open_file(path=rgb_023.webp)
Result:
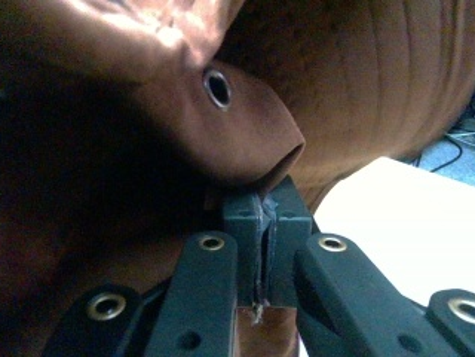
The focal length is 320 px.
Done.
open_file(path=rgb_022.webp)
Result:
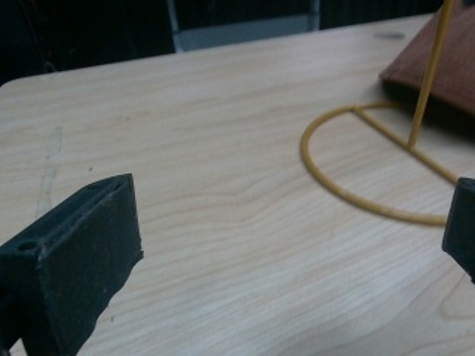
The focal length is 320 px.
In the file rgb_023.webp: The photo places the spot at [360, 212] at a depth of 491 mm.
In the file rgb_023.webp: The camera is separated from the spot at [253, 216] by 82 mm.
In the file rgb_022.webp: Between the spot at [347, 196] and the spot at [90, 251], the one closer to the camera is the spot at [90, 251].
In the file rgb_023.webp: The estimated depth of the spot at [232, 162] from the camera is 85 mm.
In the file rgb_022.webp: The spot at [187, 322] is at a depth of 140 mm.
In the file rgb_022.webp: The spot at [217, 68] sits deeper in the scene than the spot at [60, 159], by 163 mm.
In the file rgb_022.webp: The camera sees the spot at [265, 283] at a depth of 152 mm.
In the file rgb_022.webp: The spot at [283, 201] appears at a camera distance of 200 mm.
